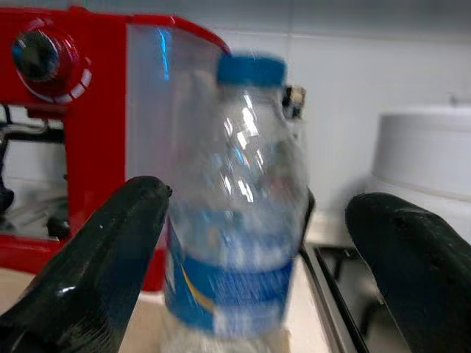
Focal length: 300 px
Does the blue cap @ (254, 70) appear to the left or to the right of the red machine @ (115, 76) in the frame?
right
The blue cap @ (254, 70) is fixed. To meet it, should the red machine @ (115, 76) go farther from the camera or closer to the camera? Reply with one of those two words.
closer
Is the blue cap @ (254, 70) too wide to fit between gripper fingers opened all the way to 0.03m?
no
